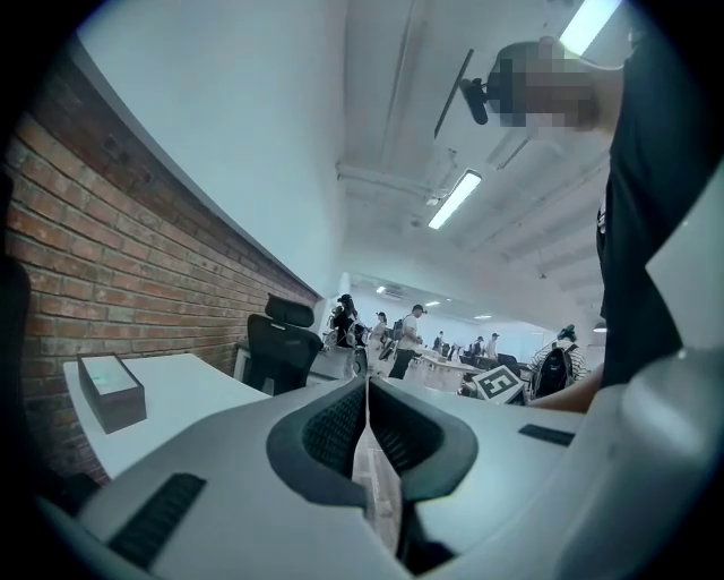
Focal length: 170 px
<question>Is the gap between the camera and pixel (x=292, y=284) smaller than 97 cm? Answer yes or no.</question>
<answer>no</answer>
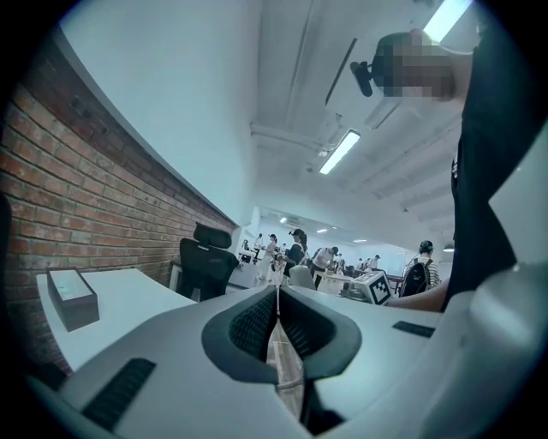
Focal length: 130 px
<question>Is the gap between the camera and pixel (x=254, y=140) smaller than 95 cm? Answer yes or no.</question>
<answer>no</answer>
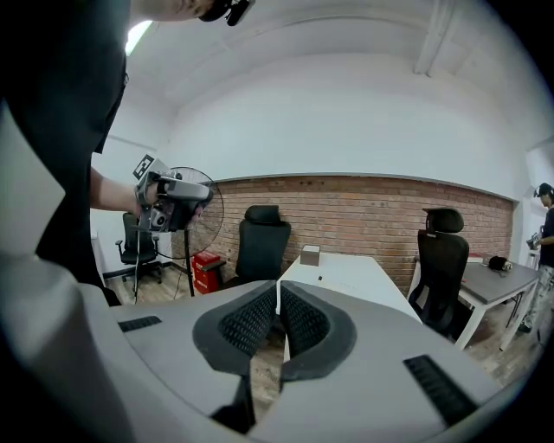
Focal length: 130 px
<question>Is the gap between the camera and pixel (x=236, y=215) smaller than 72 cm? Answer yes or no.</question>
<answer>no</answer>
